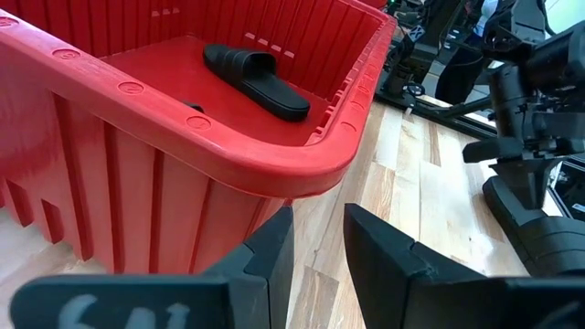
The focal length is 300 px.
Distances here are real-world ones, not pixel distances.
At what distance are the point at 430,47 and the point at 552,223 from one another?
1.389 ft

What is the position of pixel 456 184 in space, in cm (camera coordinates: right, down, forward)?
(29.9, 3.1, 54.4)

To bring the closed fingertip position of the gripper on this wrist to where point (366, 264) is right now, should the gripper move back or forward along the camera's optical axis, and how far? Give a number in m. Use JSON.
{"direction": "back", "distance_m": 0.028}

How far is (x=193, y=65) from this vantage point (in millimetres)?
572

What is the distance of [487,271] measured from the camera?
39.2 cm

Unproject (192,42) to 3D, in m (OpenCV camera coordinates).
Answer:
(-0.227, -0.277, 0.650)

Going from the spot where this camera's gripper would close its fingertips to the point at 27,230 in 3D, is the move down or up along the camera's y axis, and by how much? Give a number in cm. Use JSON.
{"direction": "down", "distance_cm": 4.1}

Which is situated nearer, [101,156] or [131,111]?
[131,111]

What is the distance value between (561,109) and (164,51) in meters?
0.65

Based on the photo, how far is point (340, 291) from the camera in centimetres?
31.4

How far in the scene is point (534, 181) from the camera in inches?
16.14

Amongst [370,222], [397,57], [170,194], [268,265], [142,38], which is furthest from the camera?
[397,57]

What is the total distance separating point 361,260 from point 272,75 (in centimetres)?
54.5

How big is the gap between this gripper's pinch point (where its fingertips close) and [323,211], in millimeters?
295

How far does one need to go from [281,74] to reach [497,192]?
46.9 cm

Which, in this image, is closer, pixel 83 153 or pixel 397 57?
pixel 83 153

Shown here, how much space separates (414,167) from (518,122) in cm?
18.0

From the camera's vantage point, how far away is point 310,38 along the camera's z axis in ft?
1.92

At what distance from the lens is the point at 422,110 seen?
75.1 centimetres

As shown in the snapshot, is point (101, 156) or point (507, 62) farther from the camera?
point (507, 62)

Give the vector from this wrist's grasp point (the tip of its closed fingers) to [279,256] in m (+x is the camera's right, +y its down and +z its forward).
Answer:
(-0.014, 0.001, -0.042)

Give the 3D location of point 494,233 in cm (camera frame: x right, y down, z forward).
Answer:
(31.3, 10.3, 45.9)

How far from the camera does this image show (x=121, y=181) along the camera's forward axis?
0.18 m

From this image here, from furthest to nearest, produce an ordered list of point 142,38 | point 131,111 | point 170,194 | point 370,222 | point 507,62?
point 142,38, point 507,62, point 170,194, point 131,111, point 370,222

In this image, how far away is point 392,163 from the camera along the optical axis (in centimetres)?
54.5

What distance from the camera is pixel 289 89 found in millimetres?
556

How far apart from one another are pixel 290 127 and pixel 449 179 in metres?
0.31
